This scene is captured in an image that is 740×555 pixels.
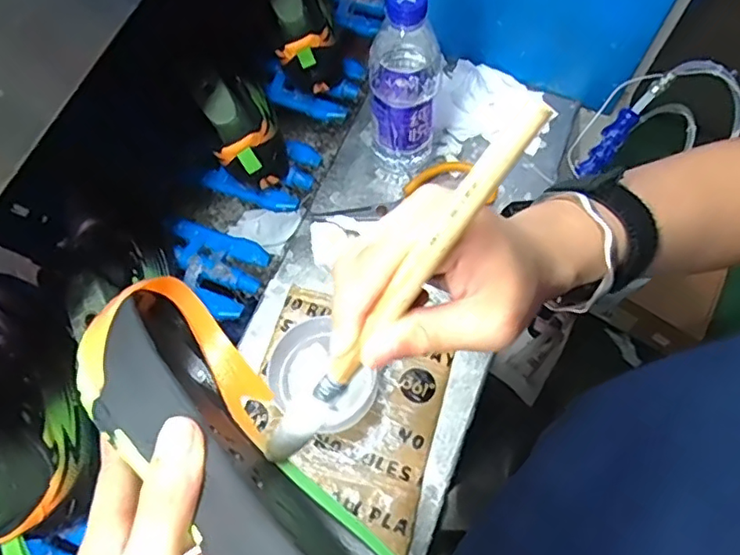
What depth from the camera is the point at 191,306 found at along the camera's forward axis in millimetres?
309

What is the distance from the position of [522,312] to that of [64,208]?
574 mm

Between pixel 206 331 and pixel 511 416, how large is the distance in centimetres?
102.4

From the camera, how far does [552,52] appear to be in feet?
2.183

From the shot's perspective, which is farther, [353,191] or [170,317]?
[353,191]

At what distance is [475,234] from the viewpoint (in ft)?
0.720

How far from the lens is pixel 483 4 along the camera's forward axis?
63.5 centimetres

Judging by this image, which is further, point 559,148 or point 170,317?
point 559,148

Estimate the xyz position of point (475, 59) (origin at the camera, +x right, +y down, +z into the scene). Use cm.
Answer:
(12.6, -26.1, 70.3)

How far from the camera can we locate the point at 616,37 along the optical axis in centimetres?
62.4

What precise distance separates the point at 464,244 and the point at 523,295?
0.109 ft

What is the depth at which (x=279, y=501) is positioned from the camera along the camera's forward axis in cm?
24.7

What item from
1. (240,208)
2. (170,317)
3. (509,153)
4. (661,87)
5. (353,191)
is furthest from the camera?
(240,208)

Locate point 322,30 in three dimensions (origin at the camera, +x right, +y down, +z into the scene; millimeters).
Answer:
(-54, -282, 668)

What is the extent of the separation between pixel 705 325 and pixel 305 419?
1.241m

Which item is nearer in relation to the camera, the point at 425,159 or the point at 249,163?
the point at 249,163

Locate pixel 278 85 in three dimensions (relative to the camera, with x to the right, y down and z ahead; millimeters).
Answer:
(-119, -251, 764)

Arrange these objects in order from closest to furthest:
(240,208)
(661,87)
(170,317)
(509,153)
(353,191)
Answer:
(509,153) → (170,317) → (661,87) → (353,191) → (240,208)

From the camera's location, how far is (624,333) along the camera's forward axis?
1.394 m

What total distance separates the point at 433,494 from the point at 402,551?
57 mm

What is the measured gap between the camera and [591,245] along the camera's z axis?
0.900 feet

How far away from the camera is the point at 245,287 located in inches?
25.66

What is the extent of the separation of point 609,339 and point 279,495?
4.171ft
